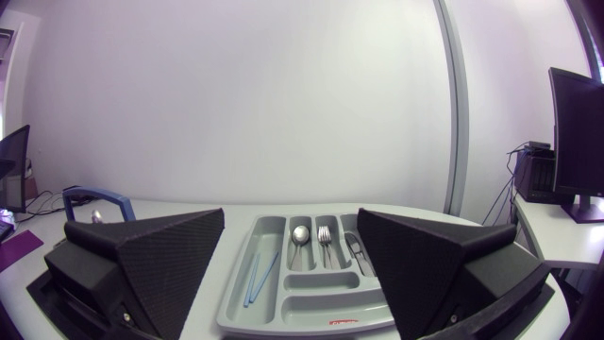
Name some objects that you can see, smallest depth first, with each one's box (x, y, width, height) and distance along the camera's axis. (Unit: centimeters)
1. gray cutlery tray: [216, 213, 178, 122]; 28.3 cm
2. metal fork: [323, 226, 18, 43]; 41.3 cm
3. metal knife: [344, 232, 31, 45]; 48.1 cm
4. metal spoon: [291, 226, 19, 45]; 51.7 cm
5. metal fork: [317, 226, 14, 43]; 52.0 cm

